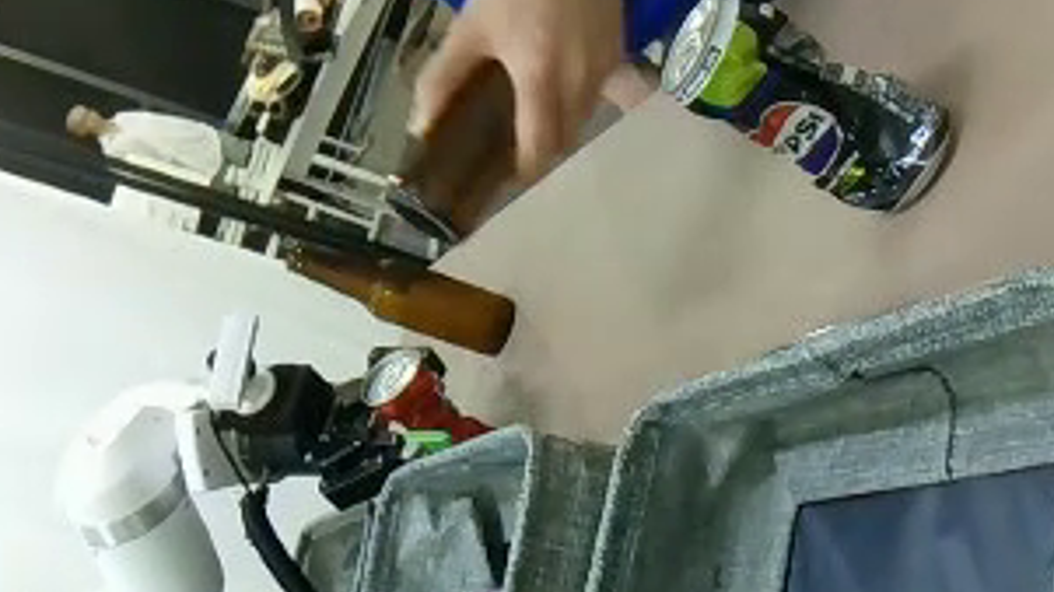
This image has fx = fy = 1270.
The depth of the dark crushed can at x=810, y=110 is 54 centimeters.
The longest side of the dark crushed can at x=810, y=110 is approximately 13 centimeters.
